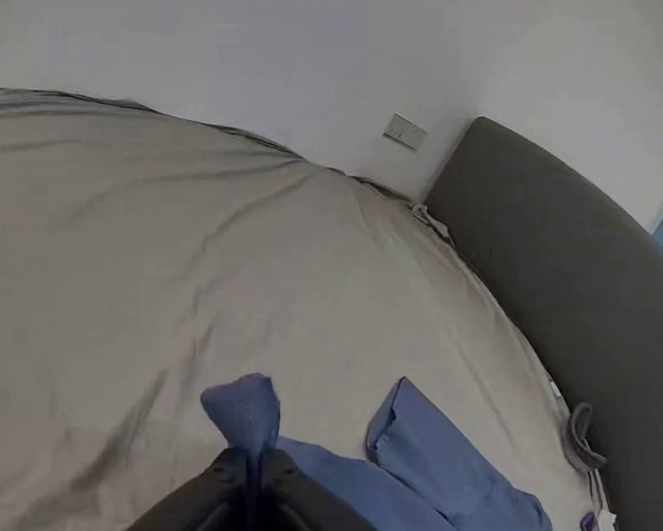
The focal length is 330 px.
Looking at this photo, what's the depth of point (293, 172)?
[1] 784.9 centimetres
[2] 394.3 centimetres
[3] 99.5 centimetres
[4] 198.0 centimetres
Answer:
[3] 99.5 centimetres
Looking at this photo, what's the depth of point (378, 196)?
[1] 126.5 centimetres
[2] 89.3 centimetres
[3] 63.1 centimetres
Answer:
[1] 126.5 centimetres
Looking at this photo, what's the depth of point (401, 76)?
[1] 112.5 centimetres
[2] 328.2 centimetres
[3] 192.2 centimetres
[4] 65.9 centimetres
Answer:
[1] 112.5 centimetres
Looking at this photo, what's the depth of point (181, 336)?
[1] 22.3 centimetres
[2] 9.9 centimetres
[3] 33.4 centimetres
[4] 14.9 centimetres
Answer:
[3] 33.4 centimetres
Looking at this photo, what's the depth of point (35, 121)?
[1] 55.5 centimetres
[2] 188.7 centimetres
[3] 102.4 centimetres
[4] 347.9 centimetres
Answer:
[1] 55.5 centimetres
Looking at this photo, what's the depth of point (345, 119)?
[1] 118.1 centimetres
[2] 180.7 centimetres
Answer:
[1] 118.1 centimetres
